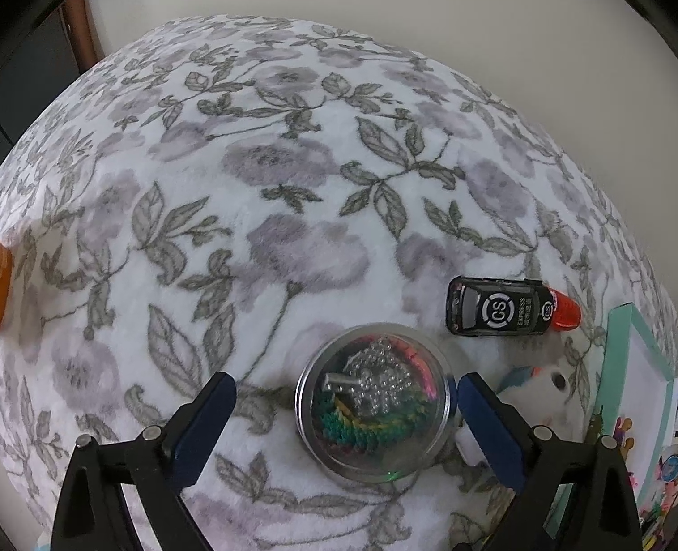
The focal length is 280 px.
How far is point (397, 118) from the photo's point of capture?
0.669ft

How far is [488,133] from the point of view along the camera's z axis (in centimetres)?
22.1

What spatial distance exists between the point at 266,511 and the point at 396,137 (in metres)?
0.262

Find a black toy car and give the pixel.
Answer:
(495,311)

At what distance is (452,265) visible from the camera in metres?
0.161

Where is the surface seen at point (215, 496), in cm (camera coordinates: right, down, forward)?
(-6.7, 11.4, 9.9)

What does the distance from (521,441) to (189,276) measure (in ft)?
0.549

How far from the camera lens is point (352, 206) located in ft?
0.545

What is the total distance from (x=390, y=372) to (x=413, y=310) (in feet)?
0.166

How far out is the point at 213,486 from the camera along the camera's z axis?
10.1cm

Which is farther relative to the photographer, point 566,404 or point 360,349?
point 566,404

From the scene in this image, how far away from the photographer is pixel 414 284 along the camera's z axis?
0.503 feet

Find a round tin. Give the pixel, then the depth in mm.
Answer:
[375, 403], 102 mm

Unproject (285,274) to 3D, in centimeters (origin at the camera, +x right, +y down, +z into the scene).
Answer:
(-2.9, -0.1, 14.6)

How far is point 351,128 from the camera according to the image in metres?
0.192

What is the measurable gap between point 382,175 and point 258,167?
3.28 inches

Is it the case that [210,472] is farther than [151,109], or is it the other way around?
[151,109]

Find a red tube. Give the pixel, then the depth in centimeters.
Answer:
(565, 311), 14.2 centimeters

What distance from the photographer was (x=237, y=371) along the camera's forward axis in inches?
4.94
